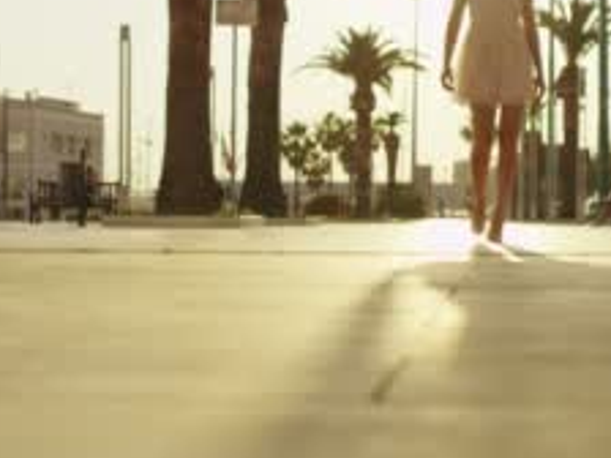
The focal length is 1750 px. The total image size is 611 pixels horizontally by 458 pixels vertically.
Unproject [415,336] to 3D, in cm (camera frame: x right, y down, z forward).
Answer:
(22, 21, 348)

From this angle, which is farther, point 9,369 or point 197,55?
point 197,55

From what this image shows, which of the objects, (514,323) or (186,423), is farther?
(514,323)

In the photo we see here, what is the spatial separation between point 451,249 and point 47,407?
24.5ft

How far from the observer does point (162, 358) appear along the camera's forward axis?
304 centimetres

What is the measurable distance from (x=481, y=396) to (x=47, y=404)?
0.59m

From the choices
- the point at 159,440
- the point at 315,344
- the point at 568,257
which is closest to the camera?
the point at 159,440

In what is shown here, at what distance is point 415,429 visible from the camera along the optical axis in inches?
81.3

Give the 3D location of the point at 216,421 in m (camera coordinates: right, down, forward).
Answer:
(-0.11, 0.24, 2.18)

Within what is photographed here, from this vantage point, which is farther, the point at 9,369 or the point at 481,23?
the point at 481,23

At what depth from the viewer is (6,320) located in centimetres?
396

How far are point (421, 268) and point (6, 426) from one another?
15.8ft

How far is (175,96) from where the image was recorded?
86.8 ft

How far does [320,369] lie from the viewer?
2835mm

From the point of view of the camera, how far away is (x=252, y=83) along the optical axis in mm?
36492

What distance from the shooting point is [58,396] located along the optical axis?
2.46 metres

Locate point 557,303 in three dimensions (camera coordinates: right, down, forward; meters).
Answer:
(0.66, 0.20, 4.57)

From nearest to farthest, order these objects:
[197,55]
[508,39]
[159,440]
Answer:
[159,440] < [508,39] < [197,55]

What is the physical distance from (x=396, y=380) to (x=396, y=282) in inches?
123

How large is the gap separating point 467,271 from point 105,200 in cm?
4009

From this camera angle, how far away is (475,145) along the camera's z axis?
10693 mm

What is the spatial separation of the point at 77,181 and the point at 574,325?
92.1 ft

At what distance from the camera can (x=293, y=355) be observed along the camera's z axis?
3.07 meters
